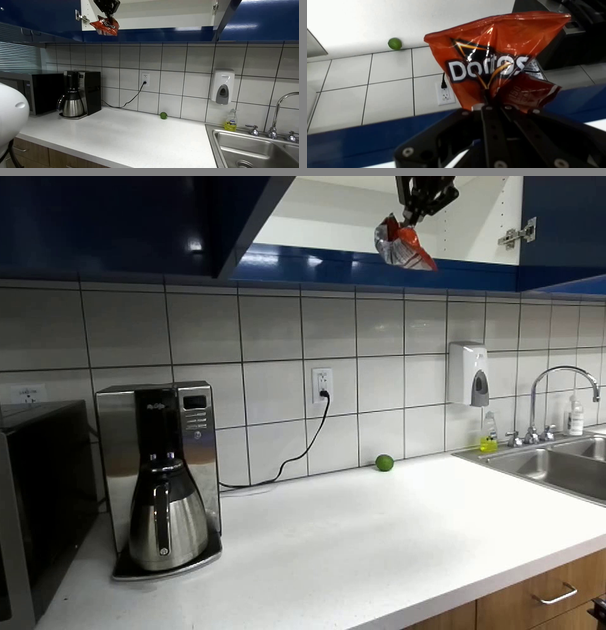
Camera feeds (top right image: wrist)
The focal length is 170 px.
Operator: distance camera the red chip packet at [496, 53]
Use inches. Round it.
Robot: Approximately 6 inches
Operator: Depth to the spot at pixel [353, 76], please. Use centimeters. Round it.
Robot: Approximately 79 centimeters
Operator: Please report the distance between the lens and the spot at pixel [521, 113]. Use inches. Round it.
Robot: Approximately 5 inches
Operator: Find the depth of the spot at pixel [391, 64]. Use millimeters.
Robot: Approximately 832 millimeters
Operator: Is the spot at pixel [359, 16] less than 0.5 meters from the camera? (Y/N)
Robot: N
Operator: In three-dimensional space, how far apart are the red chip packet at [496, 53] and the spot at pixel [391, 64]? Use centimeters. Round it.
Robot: Approximately 78 centimeters
